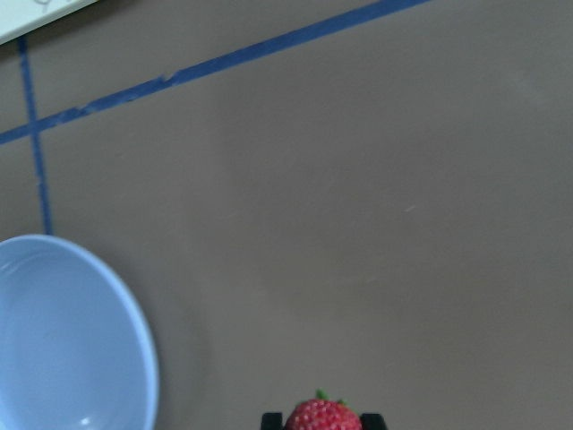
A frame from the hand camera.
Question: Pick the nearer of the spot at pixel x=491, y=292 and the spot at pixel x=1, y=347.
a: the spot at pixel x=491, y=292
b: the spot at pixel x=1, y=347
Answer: a

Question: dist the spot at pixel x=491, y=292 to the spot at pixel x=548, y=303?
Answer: 2.8 centimetres

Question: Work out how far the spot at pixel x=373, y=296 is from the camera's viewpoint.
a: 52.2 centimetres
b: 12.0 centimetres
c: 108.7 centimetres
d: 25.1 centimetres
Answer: d

